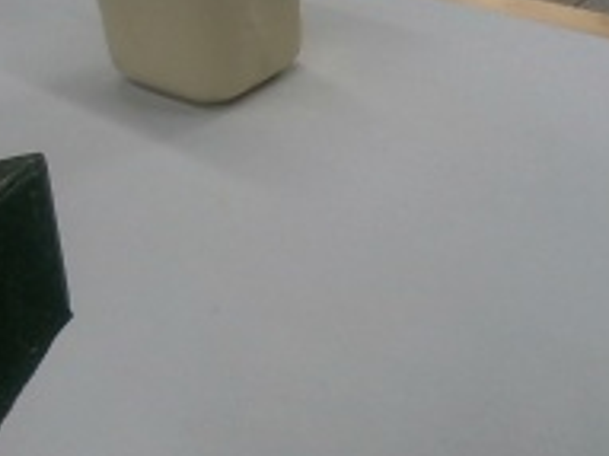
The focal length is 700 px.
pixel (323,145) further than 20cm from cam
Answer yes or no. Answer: yes
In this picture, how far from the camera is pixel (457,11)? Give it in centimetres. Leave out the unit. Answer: 44.6
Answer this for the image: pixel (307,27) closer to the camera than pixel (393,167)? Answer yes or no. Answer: no
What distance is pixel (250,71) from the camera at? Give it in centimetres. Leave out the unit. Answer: 33.8
